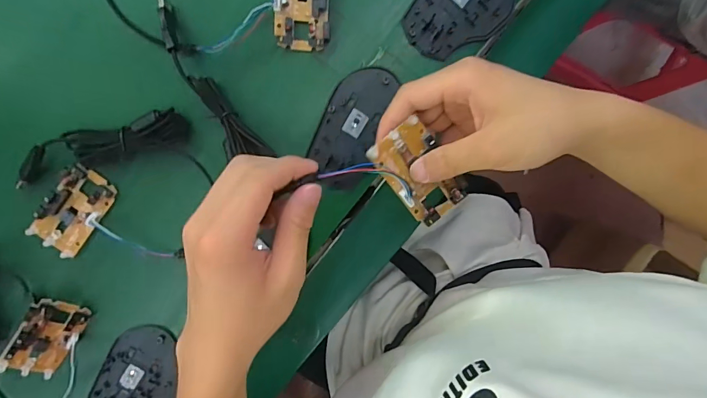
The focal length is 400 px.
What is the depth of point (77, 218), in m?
0.35
